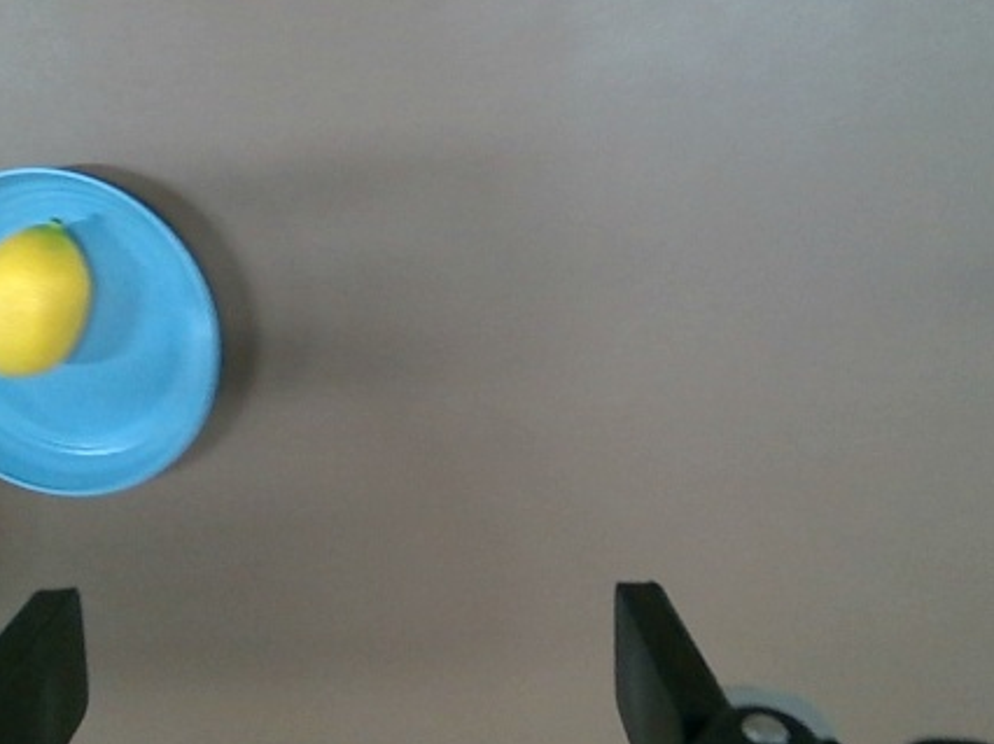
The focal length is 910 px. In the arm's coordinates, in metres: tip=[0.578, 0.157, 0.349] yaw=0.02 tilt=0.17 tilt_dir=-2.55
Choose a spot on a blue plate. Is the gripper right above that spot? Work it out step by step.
Blue plate: pixel (92, 427)
Spot straight below the gripper: (476, 247)
Error right in the picture ≈ -0.231 m
Error up in the picture ≈ -0.111 m
Picture right, in the arm's axes = (cos(yaw), sin(yaw)) = (cos(0.02), sin(0.02)) = (1.000, 0.020)
Picture up, in the arm's axes = (-sin(yaw), cos(yaw)) = (-0.020, 1.000)
Move = error right · picture right + error up · picture up = -0.231 · (1.000, 0.020) + (-0.111) · (-0.020, 1.000) = (-0.229, -0.116) m
New position = tip + move = (0.578, 0.157) + (-0.229, -0.116) = (0.349, 0.041) m
Distance to move = √((-0.229)² + (-0.116)²) = 0.257 m
Lined up (within 0.02 m)? 0.257 ≥ 0.02, so no
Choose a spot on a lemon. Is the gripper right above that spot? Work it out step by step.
Lemon: pixel (24, 311)
Spot straight below the gripper: (476, 247)
Error right in the picture ≈ -0.238 m
Error up in the picture ≈ -0.026 m
Picture right, in the arm's axes = (cos(yaw), sin(yaw)) = (cos(0.02), sin(0.02)) = (1.000, 0.020)
Picture up, in the arm's axes = (-sin(yaw), cos(yaw)) = (-0.020, 1.000)
Move = error right · picture right + error up · picture up = -0.238 · (1.000, 0.020) + (-0.026) · (-0.020, 1.000) = (-0.237, -0.031) m
New position = tip + move = (0.578, 0.157) + (-0.237, -0.031) = (0.341, 0.126) m
Distance to move = √((-0.237)² + (-0.031)²) = 0.239 m
Lined up (within 0.02 m)? 0.239 ≥ 0.02, so no
